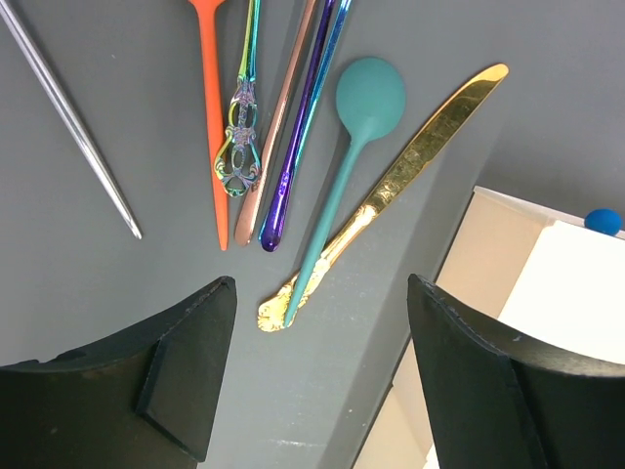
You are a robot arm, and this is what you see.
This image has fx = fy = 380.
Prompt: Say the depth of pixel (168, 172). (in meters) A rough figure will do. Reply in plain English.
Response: Pixel (168, 172) sits 0.22 m from the camera.

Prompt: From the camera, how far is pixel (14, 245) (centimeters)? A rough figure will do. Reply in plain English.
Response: Pixel (14, 245) lies at roughly 22 cm from the camera.

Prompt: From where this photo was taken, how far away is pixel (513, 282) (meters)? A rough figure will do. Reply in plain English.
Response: Seen from the camera, pixel (513, 282) lies at a depth of 0.20 m.

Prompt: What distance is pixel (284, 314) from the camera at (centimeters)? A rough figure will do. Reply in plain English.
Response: Relative to the camera, pixel (284, 314) sits at a depth of 26 cm.

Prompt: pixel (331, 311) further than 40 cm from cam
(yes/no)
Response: No.

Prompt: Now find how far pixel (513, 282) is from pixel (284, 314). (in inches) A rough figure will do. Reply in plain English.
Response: In the real scene, pixel (284, 314) and pixel (513, 282) are separated by 6 in, point to point.

